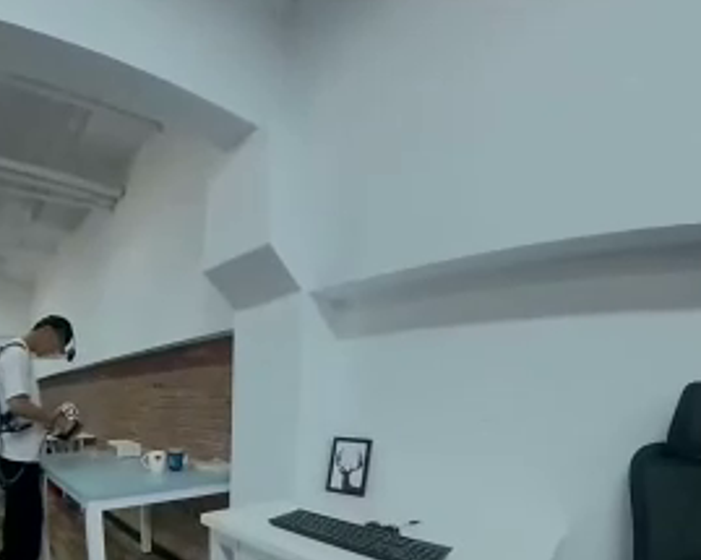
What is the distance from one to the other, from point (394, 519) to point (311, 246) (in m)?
0.980

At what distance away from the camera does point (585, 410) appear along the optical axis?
0.948m

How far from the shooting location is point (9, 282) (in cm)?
438.5

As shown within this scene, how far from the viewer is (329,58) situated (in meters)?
1.667

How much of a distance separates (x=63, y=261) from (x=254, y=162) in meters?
3.658

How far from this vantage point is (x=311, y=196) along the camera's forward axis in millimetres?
1531

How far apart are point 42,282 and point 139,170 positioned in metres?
3.086

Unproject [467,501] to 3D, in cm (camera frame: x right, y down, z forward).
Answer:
(37.2, 62.3, 103.2)

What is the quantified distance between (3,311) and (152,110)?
493.9 cm

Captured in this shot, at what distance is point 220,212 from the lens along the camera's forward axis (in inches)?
61.70

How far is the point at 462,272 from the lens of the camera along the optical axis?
4.008 feet

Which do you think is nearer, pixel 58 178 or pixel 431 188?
pixel 431 188

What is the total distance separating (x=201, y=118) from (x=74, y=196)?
220.1 centimetres

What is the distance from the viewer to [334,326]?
1.492 metres

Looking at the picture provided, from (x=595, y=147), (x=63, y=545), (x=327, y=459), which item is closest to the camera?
(x=595, y=147)

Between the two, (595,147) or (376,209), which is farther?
(376,209)

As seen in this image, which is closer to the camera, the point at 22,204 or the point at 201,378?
the point at 201,378

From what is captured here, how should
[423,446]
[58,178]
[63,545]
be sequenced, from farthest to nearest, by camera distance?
[58,178] → [63,545] → [423,446]

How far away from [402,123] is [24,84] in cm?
224.4

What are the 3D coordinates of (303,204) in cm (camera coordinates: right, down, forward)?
(-16.8, -28.2, 150.9)

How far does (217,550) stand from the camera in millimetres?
862

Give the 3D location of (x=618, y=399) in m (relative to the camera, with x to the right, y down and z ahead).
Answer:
(0.695, 0.256, 0.910)

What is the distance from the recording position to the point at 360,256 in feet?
4.327
